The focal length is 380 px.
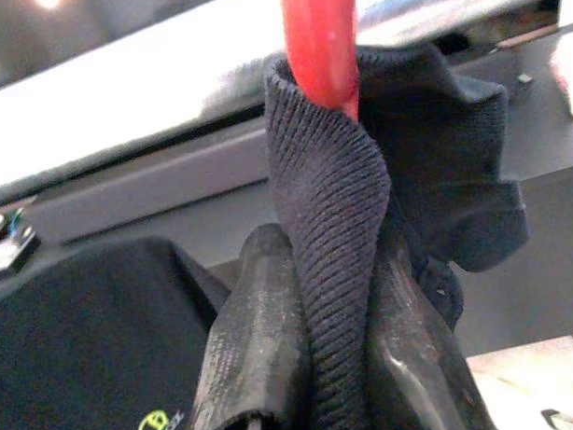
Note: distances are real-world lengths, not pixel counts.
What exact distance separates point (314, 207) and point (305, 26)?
27mm

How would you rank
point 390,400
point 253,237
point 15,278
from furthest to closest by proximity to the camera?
point 15,278, point 253,237, point 390,400

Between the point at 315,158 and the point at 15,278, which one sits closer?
the point at 315,158

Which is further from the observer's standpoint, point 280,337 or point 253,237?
point 253,237

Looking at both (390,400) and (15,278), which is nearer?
(390,400)

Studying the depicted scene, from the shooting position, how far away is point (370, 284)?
0.206 ft

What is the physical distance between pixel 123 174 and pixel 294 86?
57.6 cm

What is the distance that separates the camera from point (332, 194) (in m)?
0.060

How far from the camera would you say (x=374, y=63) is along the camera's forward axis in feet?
0.212

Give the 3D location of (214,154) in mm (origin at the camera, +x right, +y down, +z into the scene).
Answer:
(-102, -86, 539)

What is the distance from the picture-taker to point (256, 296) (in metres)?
0.061

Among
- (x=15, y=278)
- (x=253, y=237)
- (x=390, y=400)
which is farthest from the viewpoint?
(x=15, y=278)

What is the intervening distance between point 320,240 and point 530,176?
1.242 ft

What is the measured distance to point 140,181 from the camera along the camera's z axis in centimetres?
56.7

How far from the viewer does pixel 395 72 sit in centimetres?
6.7

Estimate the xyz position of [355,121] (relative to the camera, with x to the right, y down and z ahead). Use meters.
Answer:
(0.011, -0.015, 0.062)

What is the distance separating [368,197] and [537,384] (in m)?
0.919

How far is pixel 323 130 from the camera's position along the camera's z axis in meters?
0.062

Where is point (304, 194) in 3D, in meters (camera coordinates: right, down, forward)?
(0.003, -0.003, 0.063)

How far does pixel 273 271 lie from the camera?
0.213 feet

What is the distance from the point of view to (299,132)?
0.064m

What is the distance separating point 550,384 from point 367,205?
922 mm

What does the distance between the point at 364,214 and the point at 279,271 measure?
0.017m
